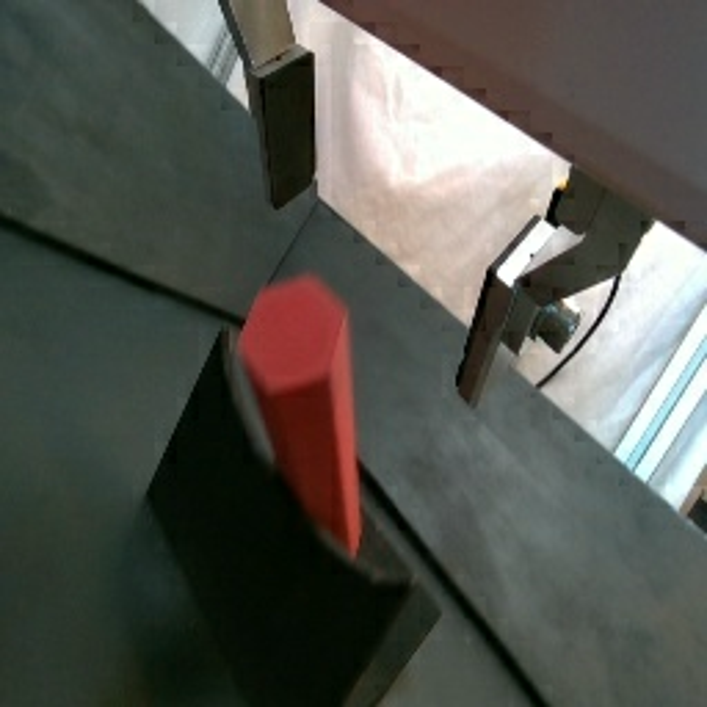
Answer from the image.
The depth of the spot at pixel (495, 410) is 444 mm.
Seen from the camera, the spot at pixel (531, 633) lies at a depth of 330 mm.
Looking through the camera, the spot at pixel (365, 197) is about 705 mm away.
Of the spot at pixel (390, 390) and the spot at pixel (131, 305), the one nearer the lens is the spot at pixel (131, 305).
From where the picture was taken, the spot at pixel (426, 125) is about 674 mm away.
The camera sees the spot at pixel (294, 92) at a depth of 142 mm.
